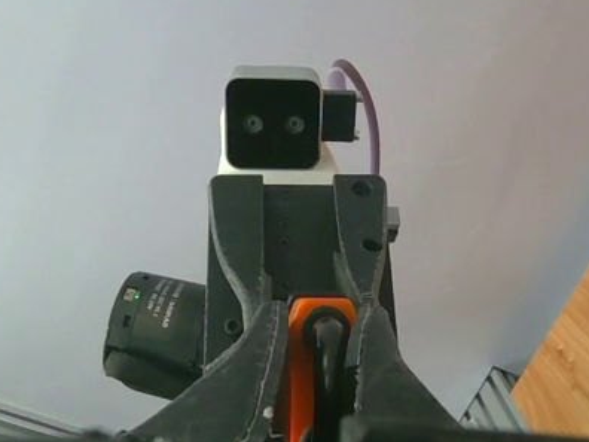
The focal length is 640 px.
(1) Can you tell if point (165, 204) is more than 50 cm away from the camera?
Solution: Yep.
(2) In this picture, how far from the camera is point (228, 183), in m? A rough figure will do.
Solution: Approx. 0.25 m.
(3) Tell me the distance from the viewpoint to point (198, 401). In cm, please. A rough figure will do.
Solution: Approx. 9 cm.
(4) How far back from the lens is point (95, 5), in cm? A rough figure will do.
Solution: Approx. 67 cm.
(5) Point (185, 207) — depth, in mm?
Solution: Approx. 735 mm.
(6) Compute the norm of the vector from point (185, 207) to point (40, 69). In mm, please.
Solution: Approx. 205 mm.
